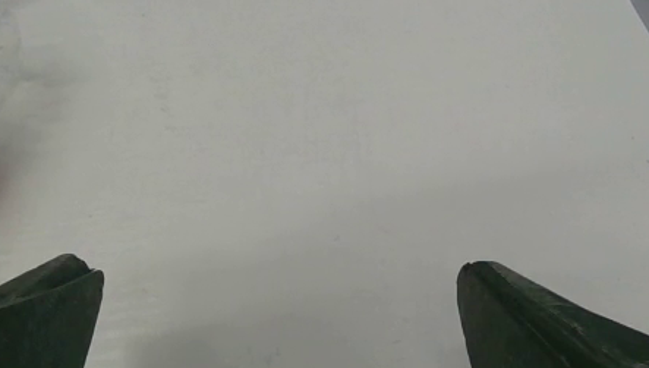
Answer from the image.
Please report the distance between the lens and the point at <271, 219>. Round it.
Around 22 cm
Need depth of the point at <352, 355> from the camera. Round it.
Around 20 cm
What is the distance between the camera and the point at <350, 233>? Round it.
Around 22 cm
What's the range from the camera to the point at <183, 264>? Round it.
Around 20 cm
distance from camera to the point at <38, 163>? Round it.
Around 22 cm
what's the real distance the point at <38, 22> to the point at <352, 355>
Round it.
Around 18 cm
